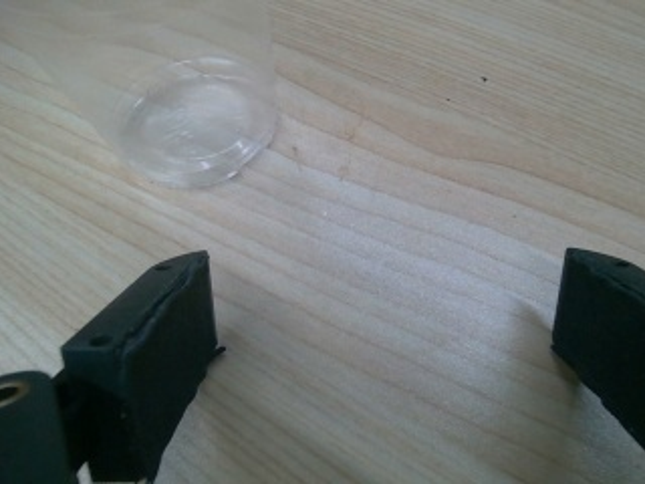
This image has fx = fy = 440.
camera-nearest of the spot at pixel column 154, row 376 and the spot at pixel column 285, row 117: spot at pixel column 154, row 376
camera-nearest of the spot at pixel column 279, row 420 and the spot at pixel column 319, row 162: spot at pixel column 279, row 420
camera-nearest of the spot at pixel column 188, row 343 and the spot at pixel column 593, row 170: spot at pixel column 188, row 343
